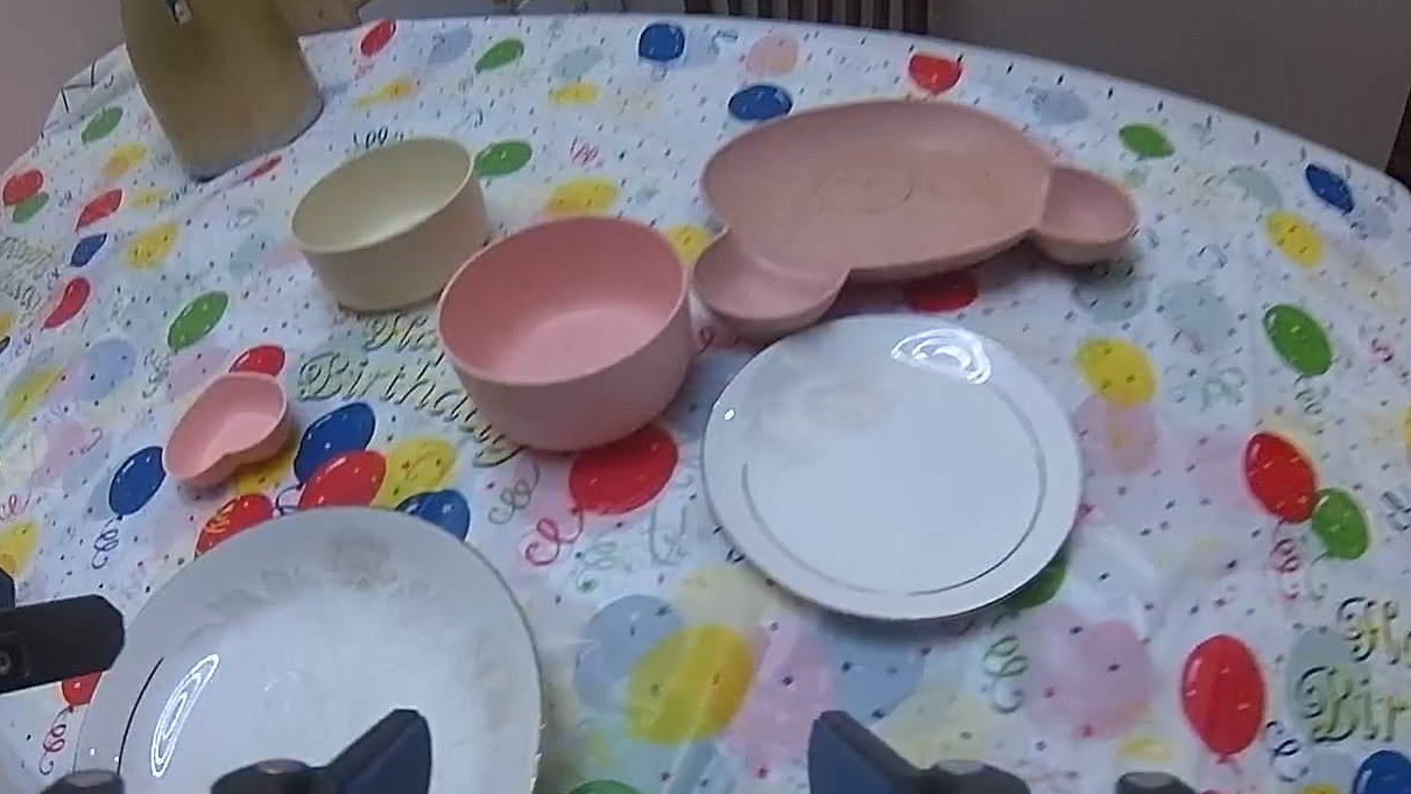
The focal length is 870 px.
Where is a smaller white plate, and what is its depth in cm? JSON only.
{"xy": [893, 466], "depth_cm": 34.3}
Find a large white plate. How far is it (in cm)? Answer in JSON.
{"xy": [316, 665], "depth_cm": 33.8}
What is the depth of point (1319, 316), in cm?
34.5
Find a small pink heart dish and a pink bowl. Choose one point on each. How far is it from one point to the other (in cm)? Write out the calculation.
Small pink heart dish: pixel (228, 431), depth ≈ 43.5 cm
Pink bowl: pixel (572, 344), depth ≈ 41.7 cm
Offset in the image plane ≈ 19.2 cm
Depth offset = 43.5 - 41.7 = 1.8 cm
Straight-line distance = √(offset in the image plane² + depth offset²) = √(19.2² + 1.8²) = 19.3 cm
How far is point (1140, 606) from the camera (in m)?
0.29
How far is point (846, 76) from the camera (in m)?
0.53
